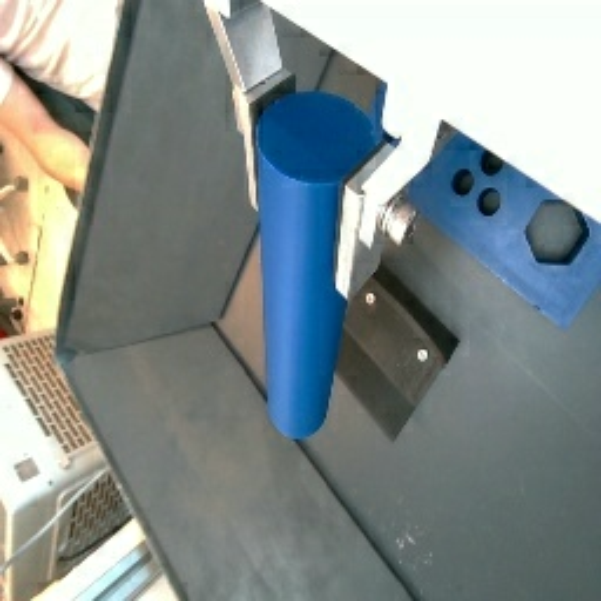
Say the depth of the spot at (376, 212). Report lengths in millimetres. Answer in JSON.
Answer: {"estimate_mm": 102}
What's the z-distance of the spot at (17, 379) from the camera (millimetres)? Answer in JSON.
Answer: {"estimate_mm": 1027}
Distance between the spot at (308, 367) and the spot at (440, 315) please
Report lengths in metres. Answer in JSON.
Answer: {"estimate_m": 0.279}
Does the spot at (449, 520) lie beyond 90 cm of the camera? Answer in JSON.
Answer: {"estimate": false}
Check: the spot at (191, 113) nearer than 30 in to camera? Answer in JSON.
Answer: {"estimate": true}
